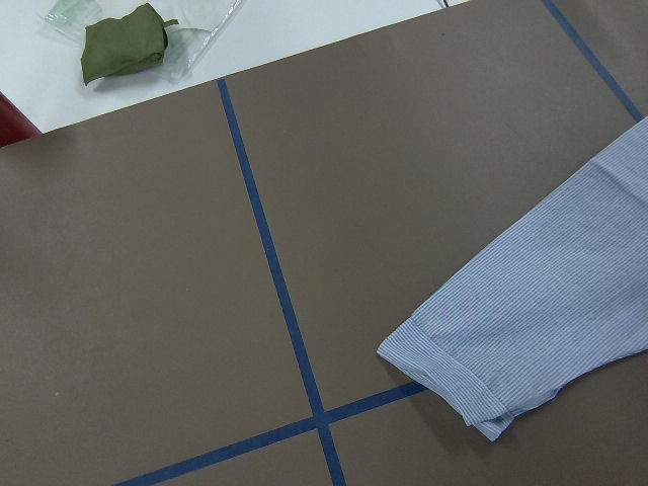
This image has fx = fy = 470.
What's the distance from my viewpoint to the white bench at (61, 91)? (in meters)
0.699
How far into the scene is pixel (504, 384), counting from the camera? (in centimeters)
38.4
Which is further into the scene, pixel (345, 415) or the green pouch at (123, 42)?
green pouch at (123, 42)
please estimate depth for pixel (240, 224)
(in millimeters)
475
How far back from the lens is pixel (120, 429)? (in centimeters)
40.4
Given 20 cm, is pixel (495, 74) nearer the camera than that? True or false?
False.
